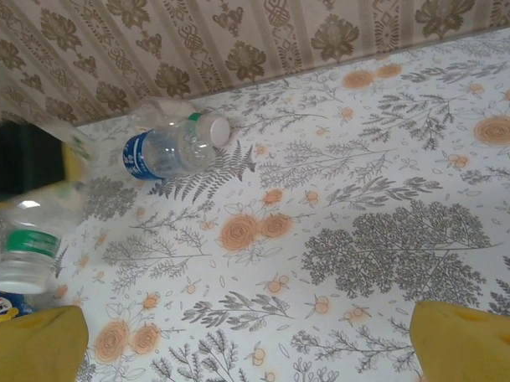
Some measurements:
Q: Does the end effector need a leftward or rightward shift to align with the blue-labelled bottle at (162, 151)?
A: left
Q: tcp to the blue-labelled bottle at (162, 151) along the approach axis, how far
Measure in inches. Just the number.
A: 12.1
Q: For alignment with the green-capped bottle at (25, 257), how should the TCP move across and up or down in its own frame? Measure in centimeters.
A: left by 18.6; down by 9.4
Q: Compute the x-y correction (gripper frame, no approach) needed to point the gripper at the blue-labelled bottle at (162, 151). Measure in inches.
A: left by 3.8; down by 1.9
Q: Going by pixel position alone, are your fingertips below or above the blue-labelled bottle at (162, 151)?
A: below
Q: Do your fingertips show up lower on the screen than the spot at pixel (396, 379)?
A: no
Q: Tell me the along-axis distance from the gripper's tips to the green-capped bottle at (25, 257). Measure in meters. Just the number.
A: 0.159
